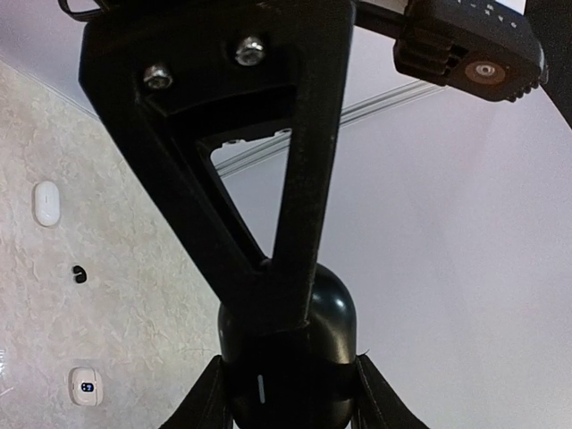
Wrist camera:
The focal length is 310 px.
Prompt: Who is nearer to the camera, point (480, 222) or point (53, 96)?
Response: point (53, 96)

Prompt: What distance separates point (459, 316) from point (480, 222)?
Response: 19.6 cm

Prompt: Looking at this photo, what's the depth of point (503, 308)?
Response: 46.9 cm

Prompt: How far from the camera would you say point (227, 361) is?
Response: 7.6 cm

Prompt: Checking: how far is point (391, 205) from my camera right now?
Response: 63.0 cm

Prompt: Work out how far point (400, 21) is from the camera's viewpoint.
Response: 7.7 cm

